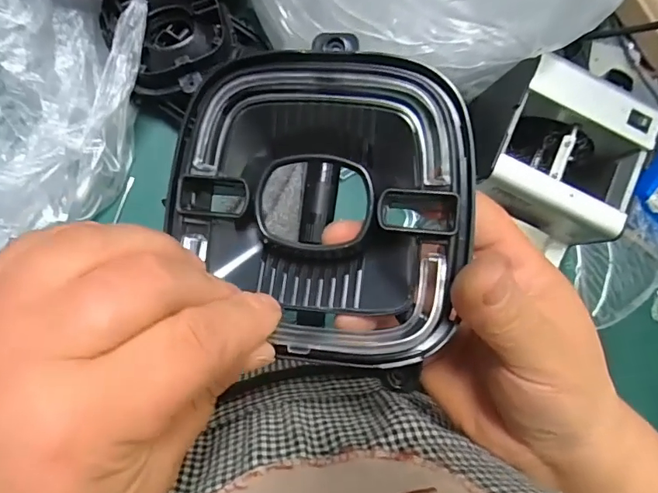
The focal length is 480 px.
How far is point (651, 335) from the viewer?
0.573 m

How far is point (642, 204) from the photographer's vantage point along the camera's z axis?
52.9 cm

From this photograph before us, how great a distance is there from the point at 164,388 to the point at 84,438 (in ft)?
0.073

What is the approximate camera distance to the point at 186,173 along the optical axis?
195 millimetres

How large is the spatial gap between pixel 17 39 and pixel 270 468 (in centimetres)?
42.9

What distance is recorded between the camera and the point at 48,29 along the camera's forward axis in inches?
17.23

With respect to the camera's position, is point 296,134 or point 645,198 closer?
point 296,134

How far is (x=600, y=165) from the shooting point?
0.468 metres

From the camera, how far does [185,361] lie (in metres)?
0.137

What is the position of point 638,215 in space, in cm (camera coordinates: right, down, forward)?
(33.3, -3.4, 53.1)

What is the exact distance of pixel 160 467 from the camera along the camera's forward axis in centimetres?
15.1

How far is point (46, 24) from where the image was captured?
43.6cm

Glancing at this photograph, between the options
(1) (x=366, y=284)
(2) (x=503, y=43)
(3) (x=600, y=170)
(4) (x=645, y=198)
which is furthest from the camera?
(4) (x=645, y=198)

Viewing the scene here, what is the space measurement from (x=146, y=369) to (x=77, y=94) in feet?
1.302

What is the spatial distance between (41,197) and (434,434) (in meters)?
0.387

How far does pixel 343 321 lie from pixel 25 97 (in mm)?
397

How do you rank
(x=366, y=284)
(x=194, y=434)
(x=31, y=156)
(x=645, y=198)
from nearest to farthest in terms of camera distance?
(x=194, y=434) → (x=366, y=284) → (x=31, y=156) → (x=645, y=198)

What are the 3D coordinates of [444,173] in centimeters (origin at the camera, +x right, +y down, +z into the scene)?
(4.4, -2.8, 18.5)

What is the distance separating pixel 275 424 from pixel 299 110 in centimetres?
14.7

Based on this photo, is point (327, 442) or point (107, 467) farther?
point (327, 442)

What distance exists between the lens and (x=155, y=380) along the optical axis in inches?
5.14

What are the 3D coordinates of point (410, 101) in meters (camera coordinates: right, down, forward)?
(0.032, -0.056, 0.188)

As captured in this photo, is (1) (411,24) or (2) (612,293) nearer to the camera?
(1) (411,24)
